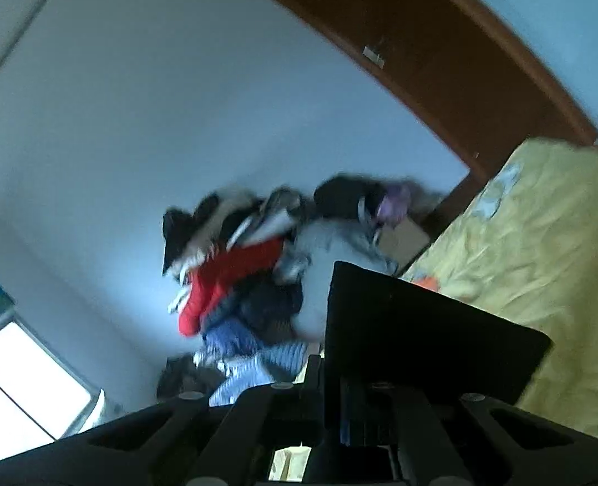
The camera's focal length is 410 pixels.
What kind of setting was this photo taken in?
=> An indoor room, likely a bedroom
Tell me if the spot at pixel (279,241) is farther away than the point seen at (240,374). Reply YES or NO.
=> YES
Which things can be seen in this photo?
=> A pile of clothes, a yellowish cloth, a brown wooden door or panel, pale walls, a bright window and dark gripper parts.
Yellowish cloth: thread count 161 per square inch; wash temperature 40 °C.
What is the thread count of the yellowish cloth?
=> 161 per square inch
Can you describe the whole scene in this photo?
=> The tilted view shows a room with pale walls, where a big heap of clothes and fabric is piled up near a yellowish bedcover or cloth. A brown wooden door or panel is at the upper right and a bright window is at the lower left. Dark gripper parts fill the bottom of the frame.
